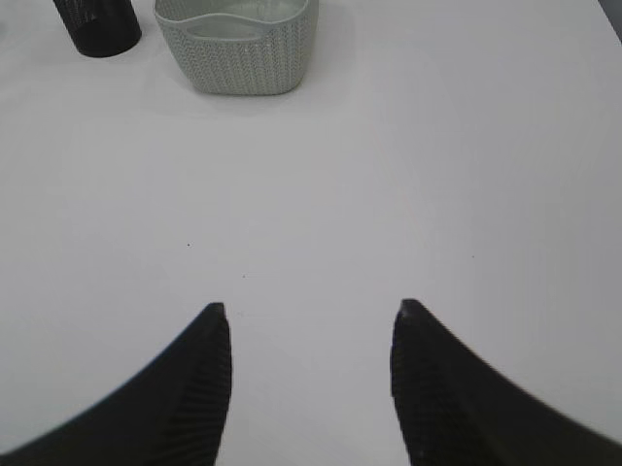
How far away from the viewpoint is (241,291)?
0.371 m

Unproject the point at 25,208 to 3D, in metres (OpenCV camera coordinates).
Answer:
(-0.256, -0.006, 0.428)

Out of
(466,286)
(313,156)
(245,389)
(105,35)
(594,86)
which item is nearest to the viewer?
(245,389)

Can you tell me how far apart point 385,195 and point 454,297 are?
0.358 ft

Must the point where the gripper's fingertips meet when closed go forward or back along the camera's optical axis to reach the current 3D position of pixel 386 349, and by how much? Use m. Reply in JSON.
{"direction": "forward", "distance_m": 0.218}

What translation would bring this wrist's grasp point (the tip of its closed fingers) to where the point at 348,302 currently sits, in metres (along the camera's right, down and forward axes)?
(0.028, 0.041, 0.241)

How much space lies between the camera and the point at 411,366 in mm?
100

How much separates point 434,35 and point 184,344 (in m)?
0.548

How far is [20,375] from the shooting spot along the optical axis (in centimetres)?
33.9

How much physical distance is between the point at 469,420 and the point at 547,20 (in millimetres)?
614

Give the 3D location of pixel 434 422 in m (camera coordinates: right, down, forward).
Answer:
(0.022, 0.038, 0.087)

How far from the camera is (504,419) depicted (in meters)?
0.070

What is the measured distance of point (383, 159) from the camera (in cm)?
44.8

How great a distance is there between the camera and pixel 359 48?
55.3 cm

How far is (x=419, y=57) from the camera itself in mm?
537

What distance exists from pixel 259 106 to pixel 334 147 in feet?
0.328

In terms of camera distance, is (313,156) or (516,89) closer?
(313,156)

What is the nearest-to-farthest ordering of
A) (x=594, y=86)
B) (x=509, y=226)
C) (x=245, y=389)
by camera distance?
(x=245, y=389) → (x=509, y=226) → (x=594, y=86)

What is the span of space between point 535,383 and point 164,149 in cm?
37.2

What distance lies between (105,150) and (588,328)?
17.37 inches

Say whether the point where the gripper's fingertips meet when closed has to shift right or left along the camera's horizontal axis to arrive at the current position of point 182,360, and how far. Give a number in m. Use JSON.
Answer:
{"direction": "left", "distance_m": 0.023}

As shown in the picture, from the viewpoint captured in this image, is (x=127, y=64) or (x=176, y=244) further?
(x=127, y=64)

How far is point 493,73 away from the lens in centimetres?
51.5

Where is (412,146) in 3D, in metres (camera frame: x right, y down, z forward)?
(0.095, -0.066, 0.457)

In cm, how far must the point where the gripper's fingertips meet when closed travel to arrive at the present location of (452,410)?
5.1

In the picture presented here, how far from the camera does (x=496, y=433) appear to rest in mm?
66

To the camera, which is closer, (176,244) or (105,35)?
(176,244)
